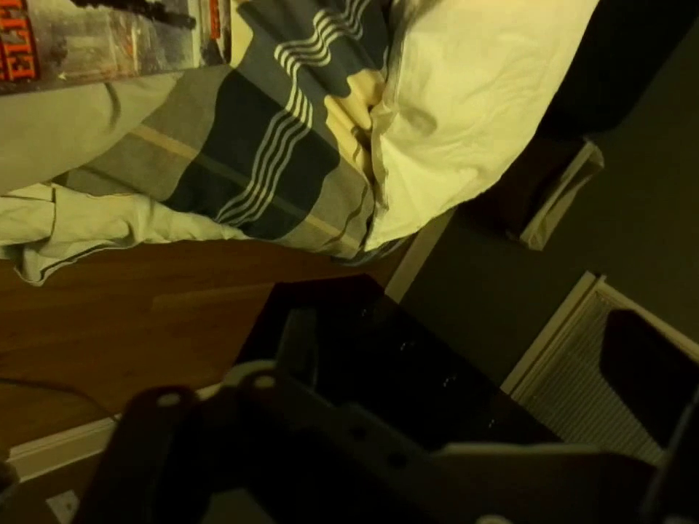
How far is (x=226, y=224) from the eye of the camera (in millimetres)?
516

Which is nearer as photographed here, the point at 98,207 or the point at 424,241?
the point at 98,207

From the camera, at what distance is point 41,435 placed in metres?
1.596

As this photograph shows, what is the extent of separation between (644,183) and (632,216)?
14.0cm

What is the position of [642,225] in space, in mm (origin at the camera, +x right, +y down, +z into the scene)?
(1212, -149, 2193)

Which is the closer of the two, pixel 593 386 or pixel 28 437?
pixel 28 437

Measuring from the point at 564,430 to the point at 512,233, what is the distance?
2.926 ft

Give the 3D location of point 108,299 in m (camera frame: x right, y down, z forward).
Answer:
(-0.657, 0.102, 1.467)

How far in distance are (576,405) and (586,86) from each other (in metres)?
1.321

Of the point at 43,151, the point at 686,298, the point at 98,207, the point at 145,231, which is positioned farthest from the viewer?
the point at 686,298

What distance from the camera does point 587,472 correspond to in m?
0.088

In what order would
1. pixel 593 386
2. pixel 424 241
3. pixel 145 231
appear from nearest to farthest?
pixel 145 231 → pixel 593 386 → pixel 424 241

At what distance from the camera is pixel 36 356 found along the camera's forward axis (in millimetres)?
1408

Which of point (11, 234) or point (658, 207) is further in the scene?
point (658, 207)

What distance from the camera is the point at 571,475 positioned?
88mm

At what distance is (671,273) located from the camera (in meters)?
2.120

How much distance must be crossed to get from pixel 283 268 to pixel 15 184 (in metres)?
1.655

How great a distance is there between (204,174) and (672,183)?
7.280 feet

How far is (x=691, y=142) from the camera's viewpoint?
2.091 meters

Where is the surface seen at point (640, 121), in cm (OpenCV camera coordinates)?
(120.9, -58.3, 220.5)

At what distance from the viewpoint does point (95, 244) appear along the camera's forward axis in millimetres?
546

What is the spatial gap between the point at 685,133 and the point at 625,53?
18.32 inches

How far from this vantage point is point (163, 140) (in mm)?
377
